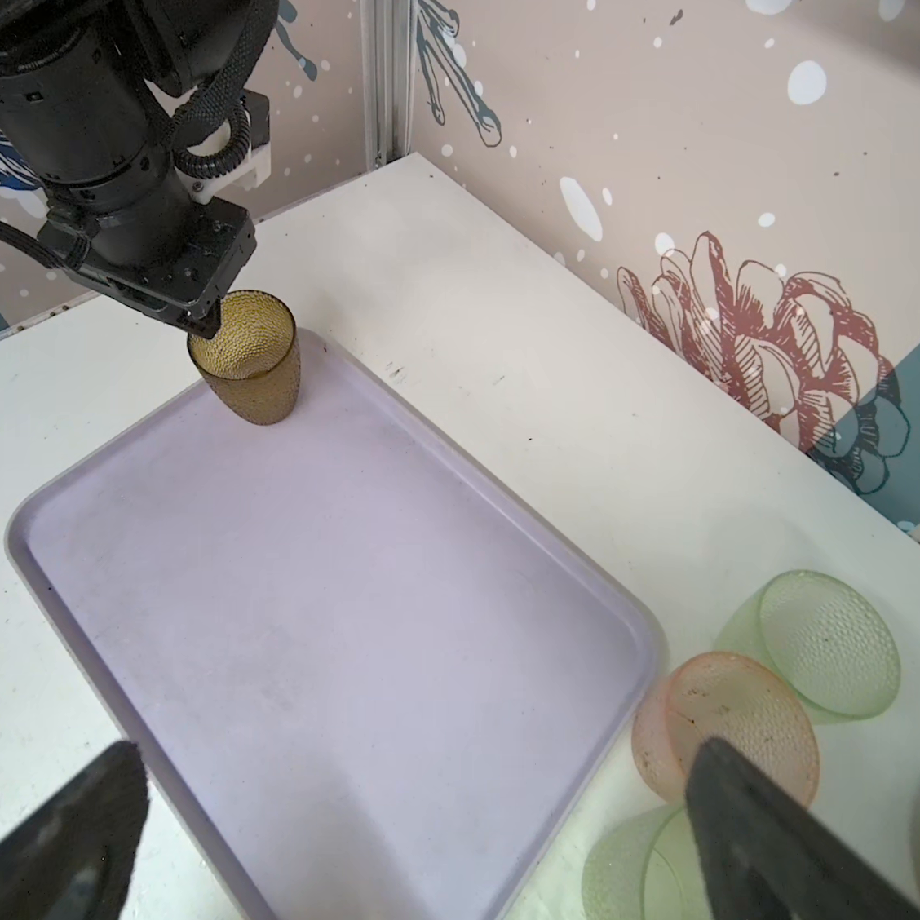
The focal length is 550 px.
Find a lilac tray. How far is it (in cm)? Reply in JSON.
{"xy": [369, 665], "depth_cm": 34.7}
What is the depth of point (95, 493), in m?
0.399
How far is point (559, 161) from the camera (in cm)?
52.2
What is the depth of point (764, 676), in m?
0.280
